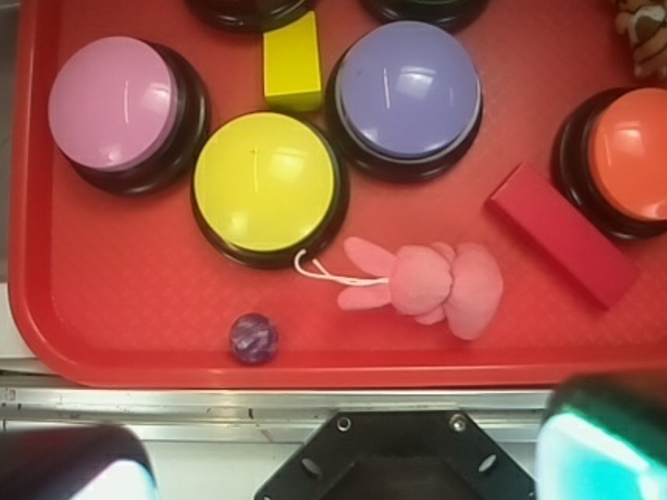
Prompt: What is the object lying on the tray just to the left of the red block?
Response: It is a pink plush bunny with a white string loop.

Prompt: Which is farther away in this picture, pixel (492, 95) or the plush at pixel (426, 284)?
Response: pixel (492, 95)

Prompt: Camera-to-small purple ball at pixel (252, 339) range? Measure in cm.
Response: about 26.6 cm

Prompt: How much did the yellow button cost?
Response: I can't tell that from the photo.

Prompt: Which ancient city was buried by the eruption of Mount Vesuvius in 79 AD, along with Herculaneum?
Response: Pompeii was buried by that eruption.

Prompt: Based on this photo, what's the distance between the plush at pixel (426, 284) and the pink button at pixel (117, 104)? Measure in cm.
Response: about 17.6 cm

Prompt: Quick one: depth of the pink button at pixel (117, 104)? Measure in cm.
Response: about 25.6 cm

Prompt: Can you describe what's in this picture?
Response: A red tray holds several colorful domed buttons with black bases, a yellow block, a red block, a pink toy rabbit and a small purple ball, with parts of a gripper at the bottom edge.

